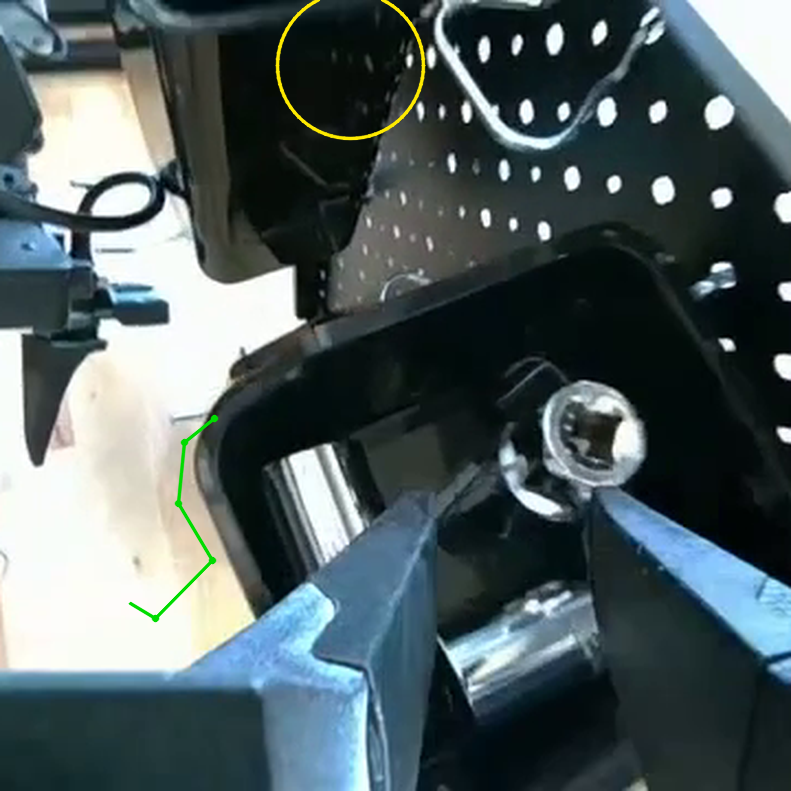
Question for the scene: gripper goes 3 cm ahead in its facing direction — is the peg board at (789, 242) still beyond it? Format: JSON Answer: {"result": true}
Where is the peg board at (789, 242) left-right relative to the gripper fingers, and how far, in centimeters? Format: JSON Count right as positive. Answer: {"right_cm": 5.4}
